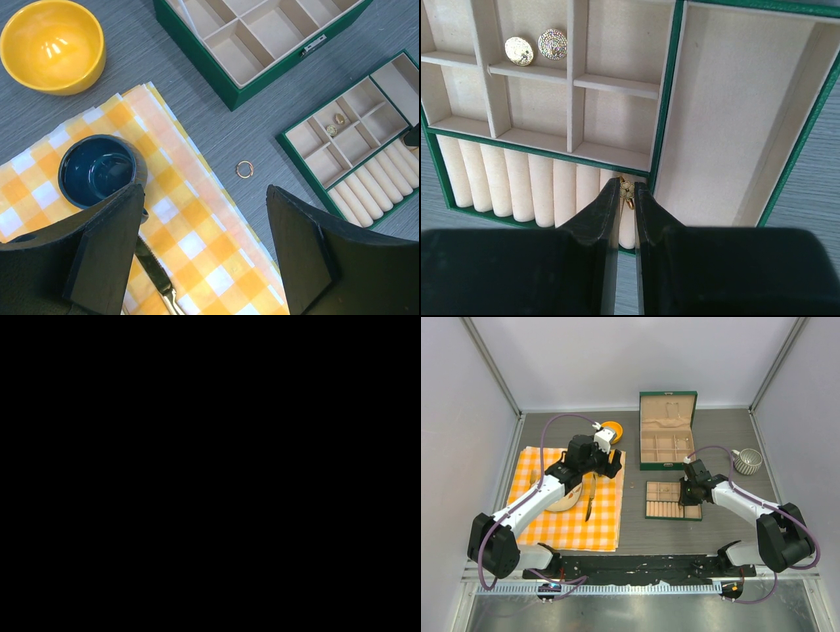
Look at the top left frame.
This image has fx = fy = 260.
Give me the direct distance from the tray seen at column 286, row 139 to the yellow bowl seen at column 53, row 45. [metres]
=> 0.311
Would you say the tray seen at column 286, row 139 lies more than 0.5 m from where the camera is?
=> No.
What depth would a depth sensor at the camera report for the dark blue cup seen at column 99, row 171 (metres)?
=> 0.311
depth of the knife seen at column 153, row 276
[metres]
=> 0.294
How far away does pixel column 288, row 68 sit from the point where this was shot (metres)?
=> 0.338
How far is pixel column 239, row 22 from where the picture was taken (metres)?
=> 0.328
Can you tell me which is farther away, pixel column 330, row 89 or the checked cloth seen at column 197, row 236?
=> pixel column 330, row 89
